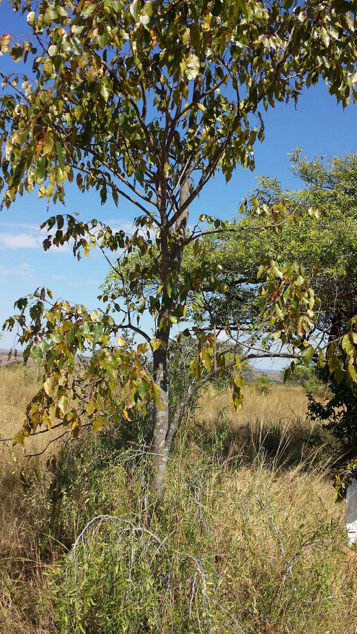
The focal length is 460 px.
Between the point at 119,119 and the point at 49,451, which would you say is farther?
the point at 49,451

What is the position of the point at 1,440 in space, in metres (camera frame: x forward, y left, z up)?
(2.75, 1.06, -0.74)

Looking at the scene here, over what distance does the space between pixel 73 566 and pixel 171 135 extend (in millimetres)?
2540

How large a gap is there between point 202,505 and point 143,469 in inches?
27.7

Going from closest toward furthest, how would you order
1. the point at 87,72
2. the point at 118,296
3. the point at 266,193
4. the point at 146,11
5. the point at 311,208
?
the point at 146,11 → the point at 87,72 → the point at 311,208 → the point at 118,296 → the point at 266,193

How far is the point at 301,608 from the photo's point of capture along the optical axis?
236cm

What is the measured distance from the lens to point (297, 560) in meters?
2.41

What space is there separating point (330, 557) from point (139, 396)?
5.10 feet

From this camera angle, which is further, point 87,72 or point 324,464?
point 324,464

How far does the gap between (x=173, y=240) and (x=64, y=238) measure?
2.54ft

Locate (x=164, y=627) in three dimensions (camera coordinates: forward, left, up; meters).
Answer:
(2.05, 0.06, -1.39)

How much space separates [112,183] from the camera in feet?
10.2

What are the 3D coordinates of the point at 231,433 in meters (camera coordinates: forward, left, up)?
(6.87, -0.80, -1.75)

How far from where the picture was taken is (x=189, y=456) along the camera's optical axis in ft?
11.5

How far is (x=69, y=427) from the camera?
3.25 m

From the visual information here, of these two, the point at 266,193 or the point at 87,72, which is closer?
the point at 87,72

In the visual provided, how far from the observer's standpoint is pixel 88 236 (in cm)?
328

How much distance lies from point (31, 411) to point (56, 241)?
4.16 feet

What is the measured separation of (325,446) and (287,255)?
243 centimetres

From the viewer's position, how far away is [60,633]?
83.0 inches

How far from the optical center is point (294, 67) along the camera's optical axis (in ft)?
9.45

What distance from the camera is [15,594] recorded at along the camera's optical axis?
2.71m

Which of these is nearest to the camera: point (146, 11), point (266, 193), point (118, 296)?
point (146, 11)
